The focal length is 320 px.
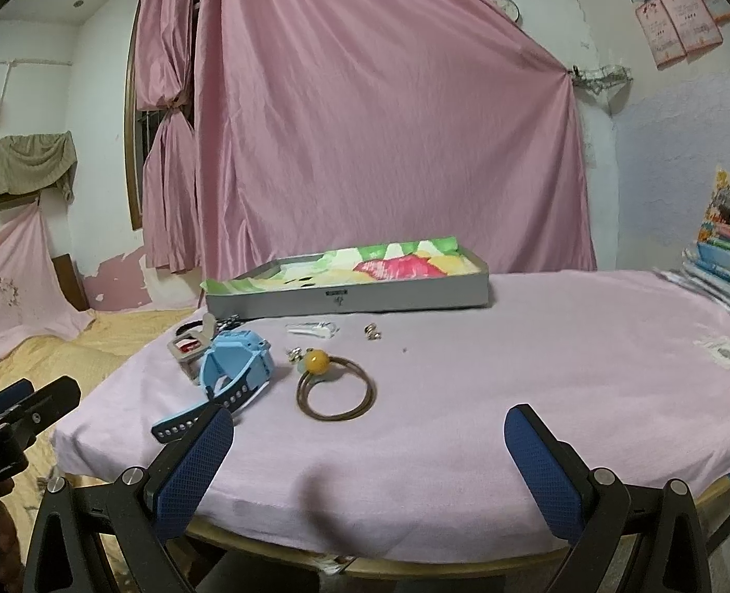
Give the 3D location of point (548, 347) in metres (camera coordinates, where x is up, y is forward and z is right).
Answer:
(-0.041, 0.233, 0.152)

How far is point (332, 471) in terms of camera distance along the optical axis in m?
0.143

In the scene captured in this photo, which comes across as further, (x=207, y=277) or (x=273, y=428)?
(x=207, y=277)

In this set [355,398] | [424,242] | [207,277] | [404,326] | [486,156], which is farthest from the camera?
[207,277]

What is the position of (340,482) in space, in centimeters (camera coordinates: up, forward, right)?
(-8.9, 13.5, -1.2)

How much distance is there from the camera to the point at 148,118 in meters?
1.384

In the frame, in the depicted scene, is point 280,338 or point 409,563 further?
point 280,338

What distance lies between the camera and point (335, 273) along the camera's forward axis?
538 mm

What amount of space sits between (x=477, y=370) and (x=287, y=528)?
0.165m

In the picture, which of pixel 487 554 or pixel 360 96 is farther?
pixel 360 96

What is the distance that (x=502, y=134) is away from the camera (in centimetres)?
101.4

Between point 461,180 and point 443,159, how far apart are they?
101 mm

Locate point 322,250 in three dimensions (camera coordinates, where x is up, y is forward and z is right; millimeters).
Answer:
(171, 1171, -157)

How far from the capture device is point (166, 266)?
1.524m

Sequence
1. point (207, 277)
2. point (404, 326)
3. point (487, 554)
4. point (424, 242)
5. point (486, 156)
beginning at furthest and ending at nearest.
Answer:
point (207, 277) > point (486, 156) > point (424, 242) > point (404, 326) > point (487, 554)

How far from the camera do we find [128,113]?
52.16 inches

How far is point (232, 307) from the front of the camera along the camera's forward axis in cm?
36.7

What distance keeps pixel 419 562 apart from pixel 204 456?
11.3cm

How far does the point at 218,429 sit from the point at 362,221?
111.5 centimetres

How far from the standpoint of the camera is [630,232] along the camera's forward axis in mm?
1019

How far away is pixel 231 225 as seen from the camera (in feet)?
3.724

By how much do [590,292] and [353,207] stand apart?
938 millimetres

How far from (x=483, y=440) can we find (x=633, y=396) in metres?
0.118
